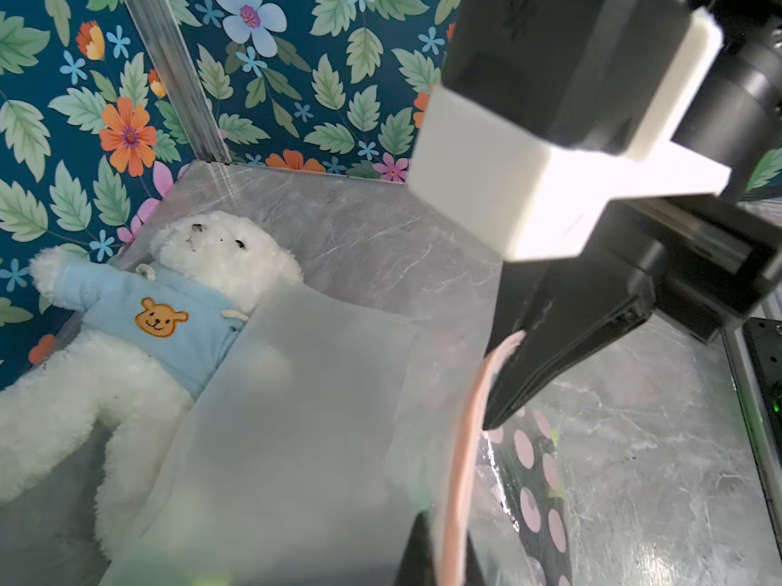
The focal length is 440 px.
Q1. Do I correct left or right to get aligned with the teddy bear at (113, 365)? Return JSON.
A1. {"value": "left"}

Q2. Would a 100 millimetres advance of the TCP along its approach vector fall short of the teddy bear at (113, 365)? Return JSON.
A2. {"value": true}

